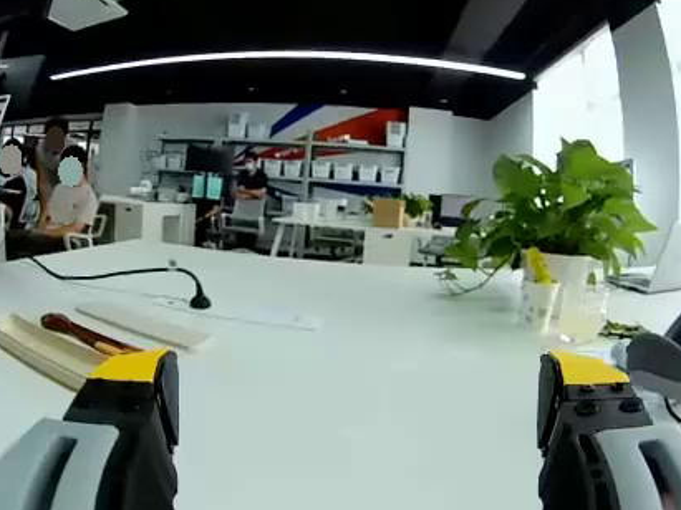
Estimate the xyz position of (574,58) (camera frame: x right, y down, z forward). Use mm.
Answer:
(2373, -1895, 2521)

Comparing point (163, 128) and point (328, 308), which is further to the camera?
point (163, 128)

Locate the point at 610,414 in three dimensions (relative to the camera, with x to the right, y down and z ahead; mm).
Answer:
(69, 47, 65)

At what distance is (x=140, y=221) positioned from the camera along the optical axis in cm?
298.5

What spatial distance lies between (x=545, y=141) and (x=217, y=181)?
382.6 cm

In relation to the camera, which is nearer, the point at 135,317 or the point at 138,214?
the point at 135,317

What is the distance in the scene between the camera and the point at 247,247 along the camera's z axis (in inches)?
174.02

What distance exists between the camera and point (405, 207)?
3.109m

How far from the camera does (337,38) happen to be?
3.445 metres

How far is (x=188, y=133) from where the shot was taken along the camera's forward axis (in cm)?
490.7

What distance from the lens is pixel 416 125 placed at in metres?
4.915

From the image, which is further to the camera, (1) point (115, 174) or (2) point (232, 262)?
(1) point (115, 174)

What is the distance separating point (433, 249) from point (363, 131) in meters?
2.760

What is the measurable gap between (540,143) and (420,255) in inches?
80.03

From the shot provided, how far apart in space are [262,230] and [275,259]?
3.494m

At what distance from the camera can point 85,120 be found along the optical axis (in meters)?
4.580

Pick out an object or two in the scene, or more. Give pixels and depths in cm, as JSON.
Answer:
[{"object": "utensil", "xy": [82, 333], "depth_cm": 35.5}, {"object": "green potted plant", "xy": [550, 224], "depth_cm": 54.1}]

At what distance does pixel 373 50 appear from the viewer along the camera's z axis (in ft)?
11.525
